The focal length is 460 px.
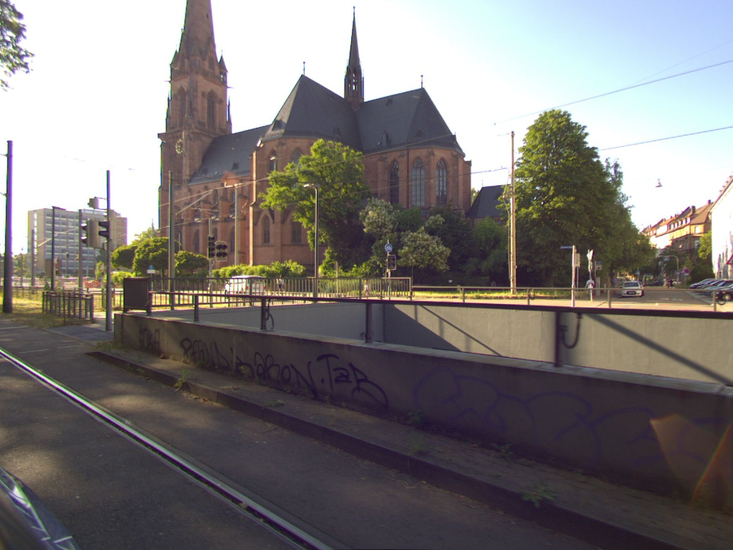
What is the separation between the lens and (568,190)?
127 ft

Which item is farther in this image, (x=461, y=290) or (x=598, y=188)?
(x=461, y=290)

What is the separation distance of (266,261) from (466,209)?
3181 cm

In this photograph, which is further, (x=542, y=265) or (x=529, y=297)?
(x=529, y=297)

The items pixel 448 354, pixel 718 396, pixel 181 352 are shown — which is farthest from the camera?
pixel 448 354

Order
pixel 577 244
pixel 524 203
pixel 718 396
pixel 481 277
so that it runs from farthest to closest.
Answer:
pixel 481 277 > pixel 524 203 > pixel 577 244 > pixel 718 396

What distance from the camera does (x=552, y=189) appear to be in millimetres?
39790

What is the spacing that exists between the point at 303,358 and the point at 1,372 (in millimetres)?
6520

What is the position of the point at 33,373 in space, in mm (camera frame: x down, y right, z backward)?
(1957, -6774, -9678)

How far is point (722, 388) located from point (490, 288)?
37.3 meters

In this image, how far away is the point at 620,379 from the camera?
32.5 feet

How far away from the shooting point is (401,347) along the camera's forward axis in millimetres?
14420

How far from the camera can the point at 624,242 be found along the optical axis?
164 ft

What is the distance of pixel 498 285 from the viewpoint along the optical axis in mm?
43889

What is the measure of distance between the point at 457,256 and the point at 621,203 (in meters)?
20.0

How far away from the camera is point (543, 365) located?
439 inches

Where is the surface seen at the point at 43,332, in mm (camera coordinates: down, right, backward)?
(2008, -11618, -17054)

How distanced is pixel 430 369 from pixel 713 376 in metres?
7.01

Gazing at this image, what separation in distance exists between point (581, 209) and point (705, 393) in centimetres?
3210

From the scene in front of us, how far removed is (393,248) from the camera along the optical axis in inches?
1713

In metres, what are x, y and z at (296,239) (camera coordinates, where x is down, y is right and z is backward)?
(-4.80, -9.52, -62.83)

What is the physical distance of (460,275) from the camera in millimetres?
49341

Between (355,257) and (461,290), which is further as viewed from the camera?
(355,257)
